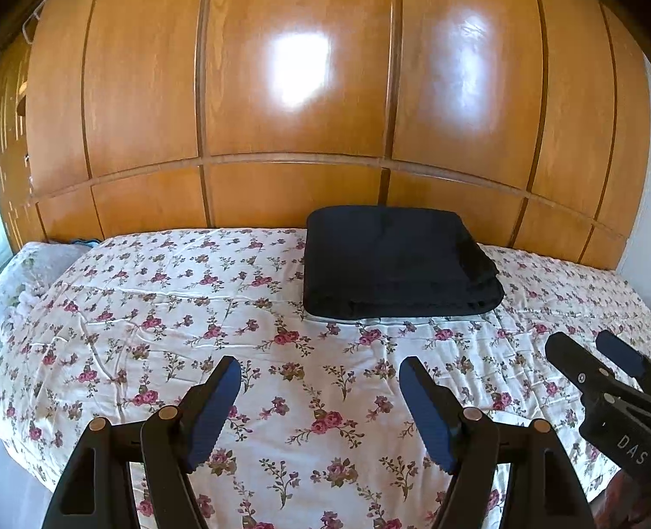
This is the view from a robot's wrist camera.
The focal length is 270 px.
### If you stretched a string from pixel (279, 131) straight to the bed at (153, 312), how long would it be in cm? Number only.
39.7

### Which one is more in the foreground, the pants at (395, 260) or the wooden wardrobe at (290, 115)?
pants

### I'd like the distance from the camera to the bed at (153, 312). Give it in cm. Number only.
31.3

